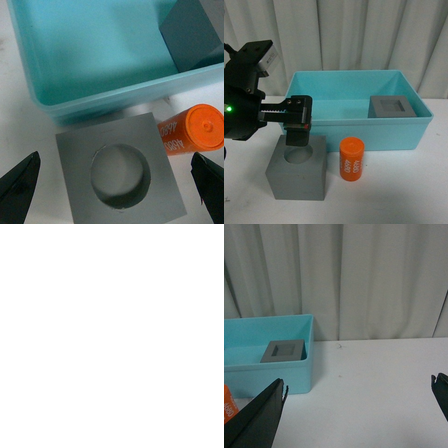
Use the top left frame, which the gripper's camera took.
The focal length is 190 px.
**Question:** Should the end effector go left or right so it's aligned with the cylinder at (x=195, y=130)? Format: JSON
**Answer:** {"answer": "right"}

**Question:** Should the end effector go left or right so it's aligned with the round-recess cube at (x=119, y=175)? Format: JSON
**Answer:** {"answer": "right"}

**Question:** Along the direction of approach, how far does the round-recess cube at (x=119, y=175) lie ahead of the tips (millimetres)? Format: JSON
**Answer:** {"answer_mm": 29}

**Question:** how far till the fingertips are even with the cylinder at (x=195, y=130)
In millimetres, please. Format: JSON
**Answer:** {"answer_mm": 62}

